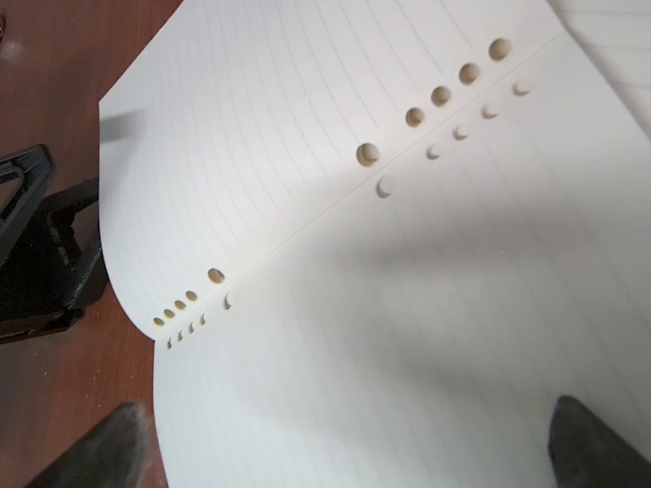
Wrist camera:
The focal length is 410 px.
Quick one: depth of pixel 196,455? Around 17.9 centimeters.
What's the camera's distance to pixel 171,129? The camera is 19.1 centimeters from pixel 171,129.
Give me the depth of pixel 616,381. Roughly 9.0 centimeters.
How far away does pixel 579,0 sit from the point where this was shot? About 9.5 centimeters.
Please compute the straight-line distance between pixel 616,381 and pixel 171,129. It comes to 18.7 centimeters.
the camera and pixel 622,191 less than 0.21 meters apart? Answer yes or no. Yes
